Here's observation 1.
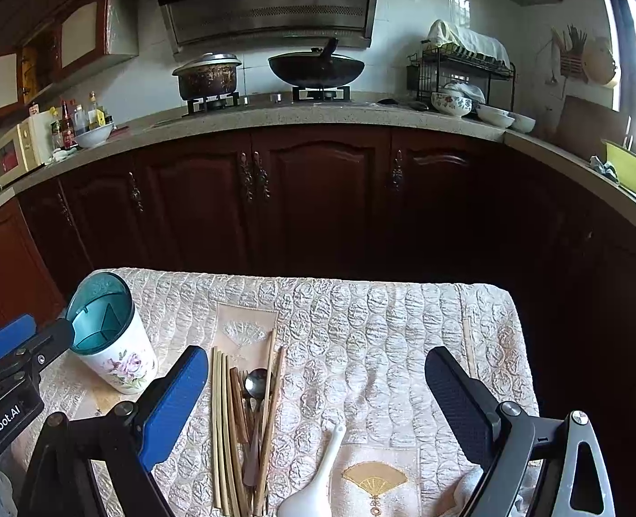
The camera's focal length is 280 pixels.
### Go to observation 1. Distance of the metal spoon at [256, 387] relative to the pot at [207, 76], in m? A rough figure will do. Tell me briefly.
Estimated: 0.92 metres.

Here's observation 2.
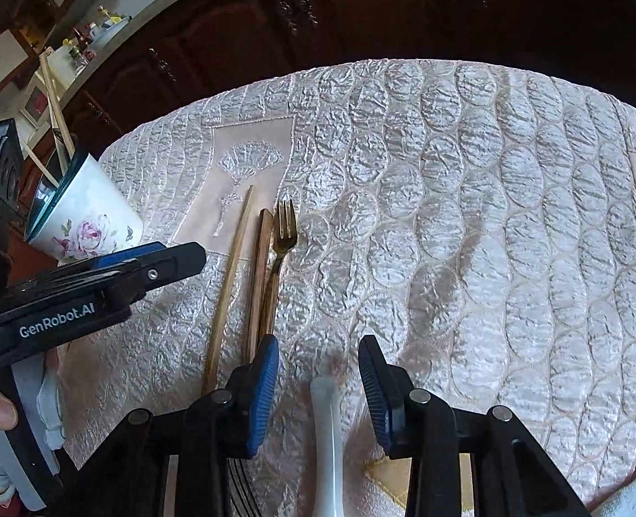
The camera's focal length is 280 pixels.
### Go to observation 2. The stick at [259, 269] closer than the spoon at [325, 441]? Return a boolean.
False

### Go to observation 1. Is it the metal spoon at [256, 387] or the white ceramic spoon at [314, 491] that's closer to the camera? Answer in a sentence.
The white ceramic spoon is nearer the lens.

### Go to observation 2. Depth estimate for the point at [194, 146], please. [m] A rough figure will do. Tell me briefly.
Approximately 0.27 metres.

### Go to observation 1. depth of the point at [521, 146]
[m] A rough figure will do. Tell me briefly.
Roughly 0.62 metres from the viewpoint.

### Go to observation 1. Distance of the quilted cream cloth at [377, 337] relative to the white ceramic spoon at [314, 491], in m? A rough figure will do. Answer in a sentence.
The distance is about 0.23 metres.

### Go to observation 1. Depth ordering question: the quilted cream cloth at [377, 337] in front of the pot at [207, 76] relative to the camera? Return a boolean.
True

